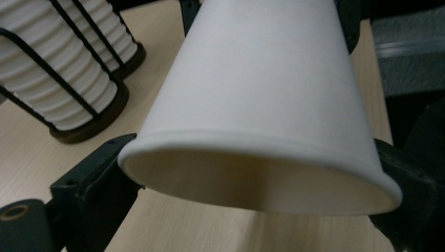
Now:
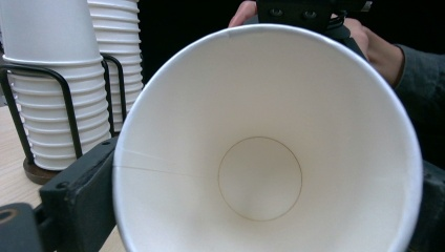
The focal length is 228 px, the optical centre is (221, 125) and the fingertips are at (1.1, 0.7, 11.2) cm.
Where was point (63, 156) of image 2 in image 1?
[74, 112]
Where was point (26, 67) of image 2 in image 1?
out of view
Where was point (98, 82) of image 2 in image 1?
[51, 20]
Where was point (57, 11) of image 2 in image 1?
out of view
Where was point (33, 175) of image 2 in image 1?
[62, 139]
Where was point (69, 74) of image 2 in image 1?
[13, 22]
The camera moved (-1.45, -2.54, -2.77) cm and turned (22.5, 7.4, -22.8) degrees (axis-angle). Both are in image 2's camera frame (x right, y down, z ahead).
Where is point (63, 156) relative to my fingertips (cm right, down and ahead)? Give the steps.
Match in image 1: (74, 112)
Lens distortion: small
With the camera's turn undone = (74, 112) rotated by (-22.5, -7.4, 22.8) degrees = (29, 135)
Disparity in x = 29 - 63 = -34 px
Pixels from centre = 29 - 221 = -192 px
Depth = (focal length * move right - pixels from centre * move ahead) / disparity = (228 * (-1.45) - (-192) * (-2.77)) / (-34) = (-330.6 - 531.84) / (-34) = -862.44 / (-34) = 25.4 cm
Right of the camera ~ -17.8 cm
Down from the camera ~ 3.5 cm
From the fingertips = (right, down, depth) - fingertips = (-17.8, 3.5, 25.4) - (1.1, 0.7, 11.2) = (-18.9, 2.8, 14.2) cm
If I closed now, would that point be between the fingertips? no
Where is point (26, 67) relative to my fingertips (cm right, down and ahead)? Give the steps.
Match in image 1: out of view, so can't triangulate
Depth ~ 21.0 cm
Right of the camera ~ -18.1 cm
Down from the camera ~ -5.4 cm
From the fingertips = (right, down, depth) - fingertips = (-18.1, -5.4, 21.0) - (1.1, 0.7, 11.2) = (-19.2, -6.1, 9.8) cm
If I closed now, would that point be between the fingertips? no
